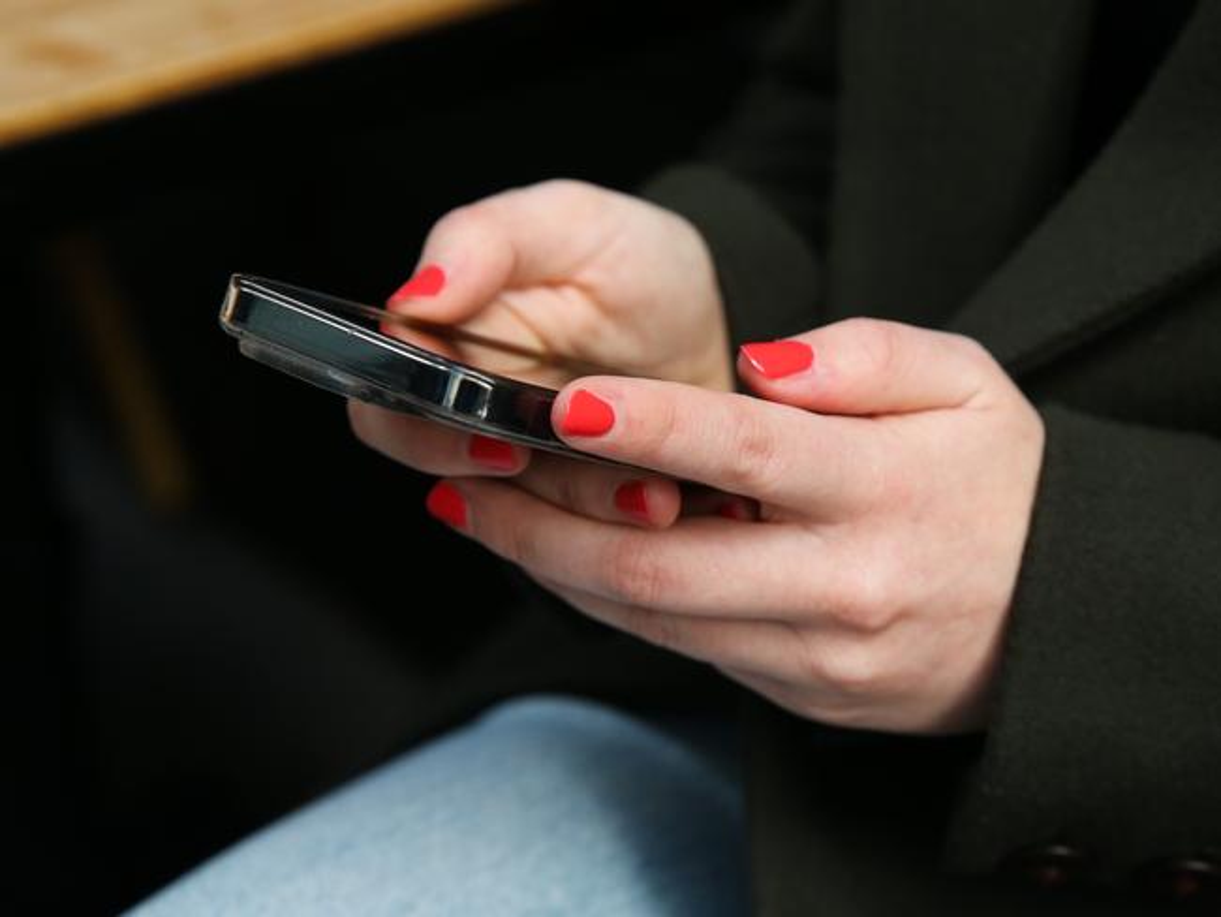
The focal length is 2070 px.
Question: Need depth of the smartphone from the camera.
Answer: 0.485 m

